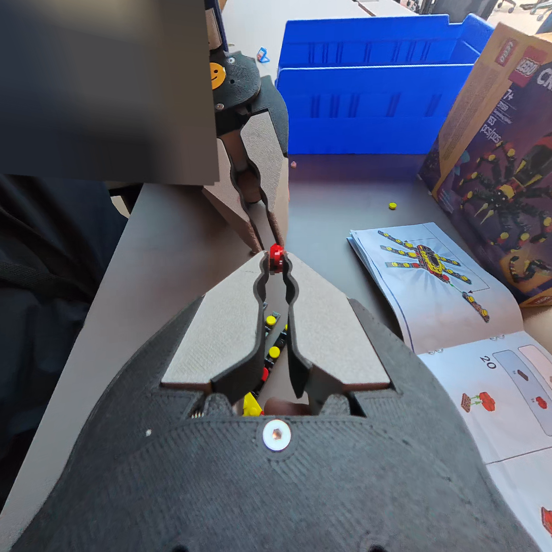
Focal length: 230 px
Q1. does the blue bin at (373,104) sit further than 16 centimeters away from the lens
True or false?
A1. True.

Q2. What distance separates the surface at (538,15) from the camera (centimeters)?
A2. 307.1 centimeters.

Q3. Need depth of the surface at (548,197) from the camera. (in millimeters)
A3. 169 millimeters.

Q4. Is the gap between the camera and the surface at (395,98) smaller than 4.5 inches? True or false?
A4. False.

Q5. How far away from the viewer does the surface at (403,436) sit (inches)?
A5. 2.0 inches.

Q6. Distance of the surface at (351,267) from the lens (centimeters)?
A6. 23.3 centimeters.

